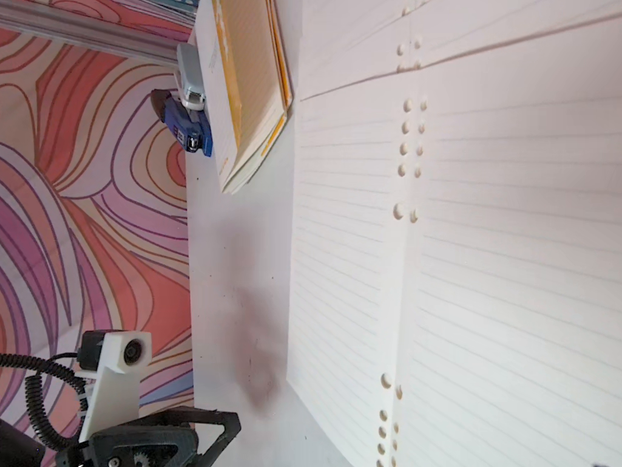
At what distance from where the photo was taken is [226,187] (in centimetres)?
46.2

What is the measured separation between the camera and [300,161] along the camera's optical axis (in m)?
0.340

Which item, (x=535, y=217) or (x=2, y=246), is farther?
(x=2, y=246)

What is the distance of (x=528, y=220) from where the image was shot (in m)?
0.143

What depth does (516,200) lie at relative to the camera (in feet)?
0.486

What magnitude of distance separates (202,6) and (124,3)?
0.331m

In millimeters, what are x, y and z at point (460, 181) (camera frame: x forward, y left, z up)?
(176, -68, 22)

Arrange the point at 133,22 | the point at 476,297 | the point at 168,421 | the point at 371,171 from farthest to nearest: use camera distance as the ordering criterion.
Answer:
1. the point at 133,22
2. the point at 168,421
3. the point at 371,171
4. the point at 476,297

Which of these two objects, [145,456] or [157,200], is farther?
[157,200]

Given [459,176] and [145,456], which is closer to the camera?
[459,176]

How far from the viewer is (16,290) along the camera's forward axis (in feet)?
2.410

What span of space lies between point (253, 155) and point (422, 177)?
9.46 inches

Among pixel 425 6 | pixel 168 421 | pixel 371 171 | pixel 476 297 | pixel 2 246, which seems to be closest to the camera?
pixel 476 297

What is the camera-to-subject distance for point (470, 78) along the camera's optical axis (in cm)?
17.2

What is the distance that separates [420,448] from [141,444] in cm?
23.2

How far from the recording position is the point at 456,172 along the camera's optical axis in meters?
0.179

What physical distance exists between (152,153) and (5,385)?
1.341 feet

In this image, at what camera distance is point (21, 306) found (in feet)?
2.404

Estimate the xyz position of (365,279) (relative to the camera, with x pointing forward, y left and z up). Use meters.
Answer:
(0.249, -0.034, -0.027)

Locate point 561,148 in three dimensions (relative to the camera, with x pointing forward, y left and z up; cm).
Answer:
(13.1, -8.8, 2.8)

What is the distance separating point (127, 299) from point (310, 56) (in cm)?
60.5

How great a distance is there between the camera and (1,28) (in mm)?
769

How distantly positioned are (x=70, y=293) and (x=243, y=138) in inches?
19.95
